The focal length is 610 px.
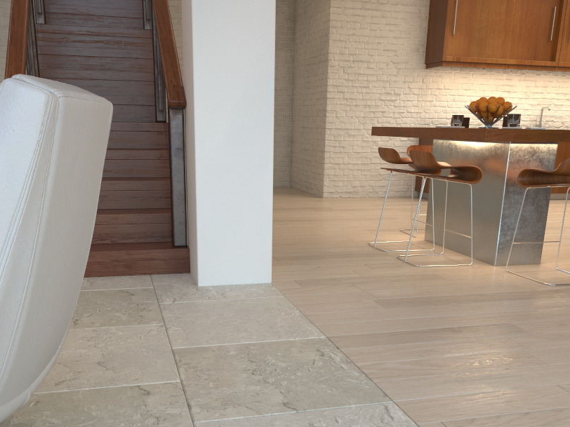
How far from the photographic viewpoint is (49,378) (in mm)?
2187

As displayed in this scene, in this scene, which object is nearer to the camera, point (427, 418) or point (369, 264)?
point (427, 418)

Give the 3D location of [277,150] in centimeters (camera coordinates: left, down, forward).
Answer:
(11, -94, 963)

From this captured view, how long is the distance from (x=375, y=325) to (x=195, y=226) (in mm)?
1251

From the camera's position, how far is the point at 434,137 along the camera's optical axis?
14.2 feet

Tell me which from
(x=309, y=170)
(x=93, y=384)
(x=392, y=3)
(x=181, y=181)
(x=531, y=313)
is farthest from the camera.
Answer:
(x=309, y=170)

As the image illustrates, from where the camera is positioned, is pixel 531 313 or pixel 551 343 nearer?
pixel 551 343

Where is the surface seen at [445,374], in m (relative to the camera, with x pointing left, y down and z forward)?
(-0.62, 0.62, 2.32)

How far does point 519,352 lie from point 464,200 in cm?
224

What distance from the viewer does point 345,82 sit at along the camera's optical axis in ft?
26.7

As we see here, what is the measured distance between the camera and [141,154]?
4.46m

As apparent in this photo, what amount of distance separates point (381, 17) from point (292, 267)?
198 inches

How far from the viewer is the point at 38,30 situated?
534 cm

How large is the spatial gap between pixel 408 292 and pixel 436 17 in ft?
18.2

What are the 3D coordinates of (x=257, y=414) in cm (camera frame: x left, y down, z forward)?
(9, 66, 193)

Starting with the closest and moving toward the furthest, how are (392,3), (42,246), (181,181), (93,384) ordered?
(42,246) < (93,384) < (181,181) < (392,3)

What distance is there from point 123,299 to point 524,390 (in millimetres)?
2066

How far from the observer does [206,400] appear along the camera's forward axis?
203cm

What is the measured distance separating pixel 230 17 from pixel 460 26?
17.5 ft

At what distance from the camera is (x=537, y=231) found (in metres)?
4.34

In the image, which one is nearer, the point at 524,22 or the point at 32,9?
the point at 32,9

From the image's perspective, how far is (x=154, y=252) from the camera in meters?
3.83

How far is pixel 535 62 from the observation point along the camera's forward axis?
8325 mm
